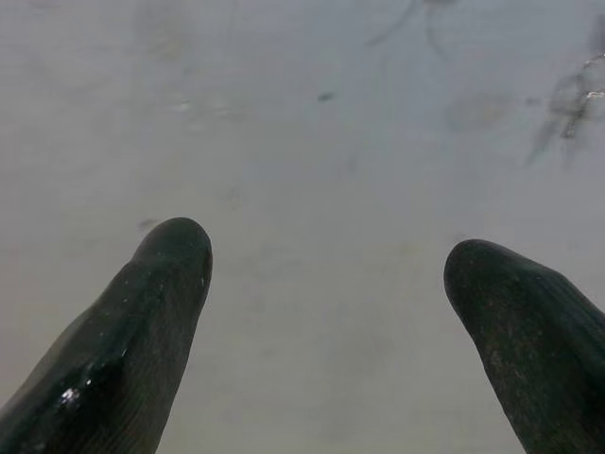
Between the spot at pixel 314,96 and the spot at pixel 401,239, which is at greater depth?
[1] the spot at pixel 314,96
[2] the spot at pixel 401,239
2
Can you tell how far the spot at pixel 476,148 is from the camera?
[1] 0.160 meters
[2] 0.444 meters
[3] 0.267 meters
2
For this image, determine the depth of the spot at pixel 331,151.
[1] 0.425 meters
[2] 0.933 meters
1
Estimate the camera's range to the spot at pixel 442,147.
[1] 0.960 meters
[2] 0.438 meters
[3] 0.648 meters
2
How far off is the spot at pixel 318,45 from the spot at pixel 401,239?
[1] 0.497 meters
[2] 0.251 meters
2
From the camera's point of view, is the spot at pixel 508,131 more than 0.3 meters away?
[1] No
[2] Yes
2
